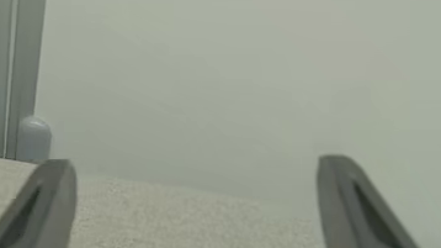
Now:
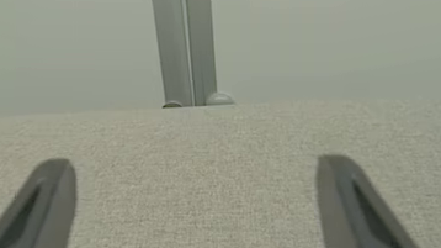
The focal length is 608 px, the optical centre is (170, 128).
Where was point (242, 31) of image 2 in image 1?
[70, 61]
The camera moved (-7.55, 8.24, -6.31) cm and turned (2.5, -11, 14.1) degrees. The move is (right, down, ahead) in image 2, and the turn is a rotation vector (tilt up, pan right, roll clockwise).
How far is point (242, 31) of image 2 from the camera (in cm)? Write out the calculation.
In image 1: (70, 61)
Lens distortion: small
With the camera's turn undone = (70, 61) rotated by (-2.5, 11, -14.1) degrees = (177, 100)
Parallax in y = 100 − 31 = 69 px
Pixels from centre = 100 − 128 = -28 px
Depth = (focal length × move down − pixels from centre × move ahead) / parallax = (608 × 8.24 − (-28) × (-6.31)) / 69 = (5009.92 − 176.68) / 69 = 4833.24 / 69 = 70.0 cm
